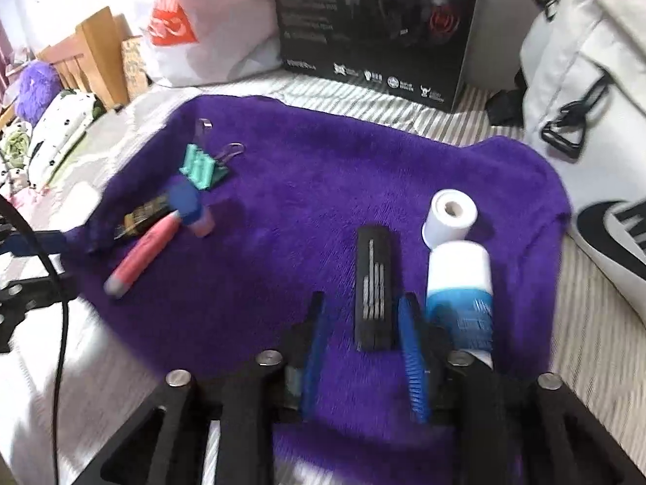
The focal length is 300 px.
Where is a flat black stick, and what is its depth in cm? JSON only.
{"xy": [374, 286], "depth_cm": 16.8}
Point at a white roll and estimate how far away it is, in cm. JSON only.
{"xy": [450, 216], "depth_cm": 17.5}
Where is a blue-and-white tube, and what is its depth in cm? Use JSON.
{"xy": [460, 293], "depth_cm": 14.1}
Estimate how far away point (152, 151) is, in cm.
21.5
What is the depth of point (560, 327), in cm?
16.7
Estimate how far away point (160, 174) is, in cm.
22.2
